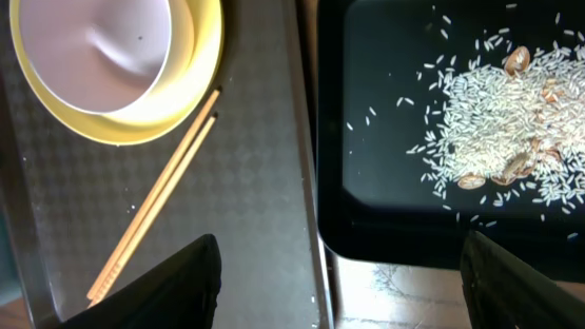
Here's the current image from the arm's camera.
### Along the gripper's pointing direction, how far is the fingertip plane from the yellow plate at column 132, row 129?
The axial distance from the jaws to the yellow plate at column 132, row 129 is 7 in.

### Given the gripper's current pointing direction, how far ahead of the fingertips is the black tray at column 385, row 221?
The forward distance from the fingertips along the approach axis to the black tray at column 385, row 221 is 5 in.

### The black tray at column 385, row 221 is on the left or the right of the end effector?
Relative to my fingers, the black tray at column 385, row 221 is on my right.

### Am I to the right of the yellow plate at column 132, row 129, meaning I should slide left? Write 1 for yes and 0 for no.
1

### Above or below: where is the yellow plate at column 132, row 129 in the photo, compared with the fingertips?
The yellow plate at column 132, row 129 appears above the fingertips in the photo.

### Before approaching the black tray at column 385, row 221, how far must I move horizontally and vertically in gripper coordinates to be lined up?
To center the black tray at column 385, row 221 on the tool axis, the gripper moves 1 in right and 4 in down.

